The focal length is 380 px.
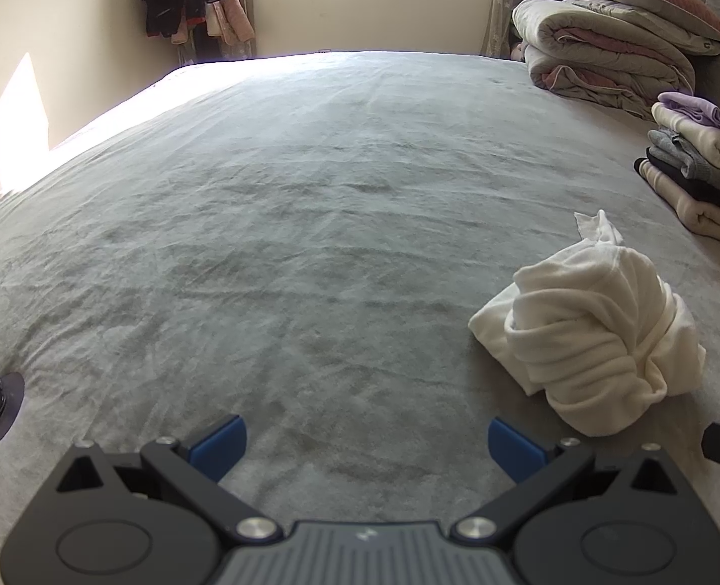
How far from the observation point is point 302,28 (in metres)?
2.037

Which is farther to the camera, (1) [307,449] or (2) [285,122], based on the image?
(2) [285,122]

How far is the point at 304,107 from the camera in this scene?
667 mm

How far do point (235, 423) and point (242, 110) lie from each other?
74.7cm

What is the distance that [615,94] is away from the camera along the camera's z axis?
0.743 metres

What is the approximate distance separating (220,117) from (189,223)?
43.5cm

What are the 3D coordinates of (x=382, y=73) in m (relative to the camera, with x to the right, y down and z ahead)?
(0.057, -0.593, 0.889)

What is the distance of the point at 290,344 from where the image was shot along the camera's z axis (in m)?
0.246

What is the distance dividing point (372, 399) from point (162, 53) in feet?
9.021

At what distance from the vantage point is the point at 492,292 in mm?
273

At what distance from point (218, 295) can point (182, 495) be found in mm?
241

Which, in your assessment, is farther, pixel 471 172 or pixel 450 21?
pixel 450 21

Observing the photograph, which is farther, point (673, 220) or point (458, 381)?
point (673, 220)

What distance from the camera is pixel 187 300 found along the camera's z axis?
0.933ft

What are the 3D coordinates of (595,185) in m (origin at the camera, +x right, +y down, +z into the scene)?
(0.305, -0.149, 0.411)

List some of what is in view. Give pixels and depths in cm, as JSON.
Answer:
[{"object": "grey bed", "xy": [271, 237], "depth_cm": 33.8}]

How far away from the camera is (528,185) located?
1.318 feet

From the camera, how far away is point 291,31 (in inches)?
80.89
